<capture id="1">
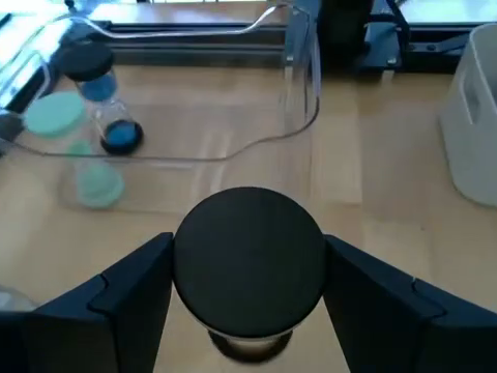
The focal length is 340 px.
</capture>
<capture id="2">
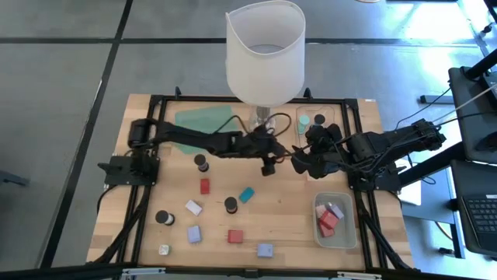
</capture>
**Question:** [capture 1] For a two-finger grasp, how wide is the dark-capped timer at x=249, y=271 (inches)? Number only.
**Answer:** 1.8

